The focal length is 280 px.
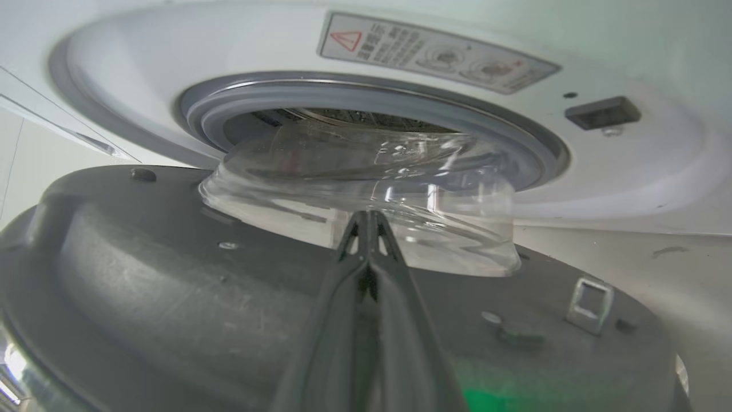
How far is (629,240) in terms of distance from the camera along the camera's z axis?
46.6 cm

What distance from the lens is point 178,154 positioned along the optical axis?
313 millimetres

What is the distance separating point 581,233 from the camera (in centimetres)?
52.5

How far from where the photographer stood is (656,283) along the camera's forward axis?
0.431 m

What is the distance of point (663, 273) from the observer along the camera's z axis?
0.425 metres

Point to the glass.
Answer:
(286, 171)

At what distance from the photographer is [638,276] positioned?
1.481 ft

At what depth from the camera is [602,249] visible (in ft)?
1.638

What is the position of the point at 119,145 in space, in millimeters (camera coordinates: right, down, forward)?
(-256, -63, 291)

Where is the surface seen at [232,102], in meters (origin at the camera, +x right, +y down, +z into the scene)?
(-0.078, -0.061, 0.169)

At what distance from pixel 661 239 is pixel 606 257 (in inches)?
3.34

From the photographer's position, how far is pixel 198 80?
5.99 inches
